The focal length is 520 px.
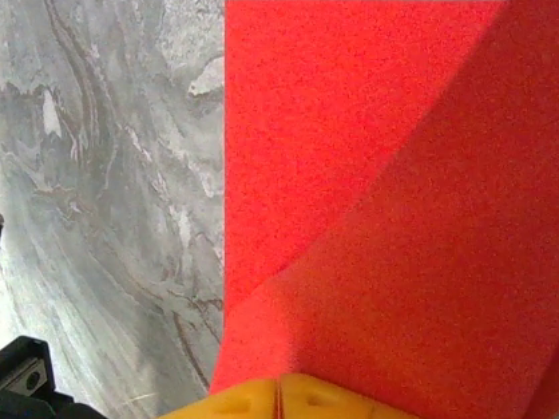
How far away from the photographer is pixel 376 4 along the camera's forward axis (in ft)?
0.226

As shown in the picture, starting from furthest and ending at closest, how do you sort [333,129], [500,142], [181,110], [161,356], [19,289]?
[19,289] > [161,356] > [181,110] > [333,129] > [500,142]

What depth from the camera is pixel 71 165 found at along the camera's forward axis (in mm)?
188

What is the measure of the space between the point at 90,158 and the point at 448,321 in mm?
139

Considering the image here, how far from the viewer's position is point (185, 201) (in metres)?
0.124

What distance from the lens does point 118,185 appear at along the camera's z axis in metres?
0.155

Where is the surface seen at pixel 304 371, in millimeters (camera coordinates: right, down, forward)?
(4, 27, 88)

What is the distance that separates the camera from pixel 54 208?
21.5 cm

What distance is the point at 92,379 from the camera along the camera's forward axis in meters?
0.212

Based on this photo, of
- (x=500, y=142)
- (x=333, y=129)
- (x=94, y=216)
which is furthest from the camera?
(x=94, y=216)

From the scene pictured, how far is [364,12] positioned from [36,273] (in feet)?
0.795

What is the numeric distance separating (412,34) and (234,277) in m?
0.057

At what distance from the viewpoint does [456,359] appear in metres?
0.066

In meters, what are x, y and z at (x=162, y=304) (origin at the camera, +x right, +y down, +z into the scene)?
(-0.032, 0.026, 0.145)

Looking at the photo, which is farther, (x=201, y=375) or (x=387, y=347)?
(x=201, y=375)

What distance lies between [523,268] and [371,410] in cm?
3.2

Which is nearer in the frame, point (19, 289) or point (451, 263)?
point (451, 263)

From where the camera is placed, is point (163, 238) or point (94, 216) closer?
point (163, 238)

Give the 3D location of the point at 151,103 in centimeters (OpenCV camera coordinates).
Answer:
(-3.2, -2.6, 13.0)

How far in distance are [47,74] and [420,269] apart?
0.175 m

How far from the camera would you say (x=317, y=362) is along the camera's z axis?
0.085 metres

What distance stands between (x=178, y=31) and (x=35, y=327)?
9.11 inches

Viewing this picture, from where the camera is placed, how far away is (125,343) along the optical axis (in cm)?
17.4
